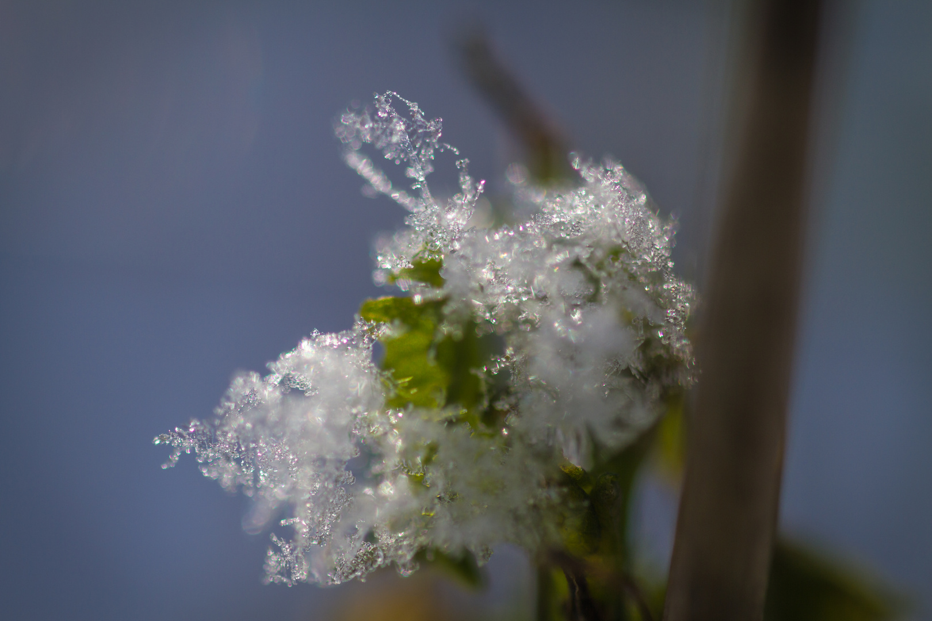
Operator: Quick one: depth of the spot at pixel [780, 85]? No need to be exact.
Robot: Somewhere near 1 inch.
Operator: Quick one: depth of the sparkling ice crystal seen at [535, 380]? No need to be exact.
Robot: Somewhere near 1 inch.
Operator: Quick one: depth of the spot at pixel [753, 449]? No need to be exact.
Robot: Somewhere near 1 inch.
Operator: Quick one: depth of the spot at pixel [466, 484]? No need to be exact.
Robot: Somewhere near 1 inch.
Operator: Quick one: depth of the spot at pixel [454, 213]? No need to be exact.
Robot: Somewhere near 1 inch.
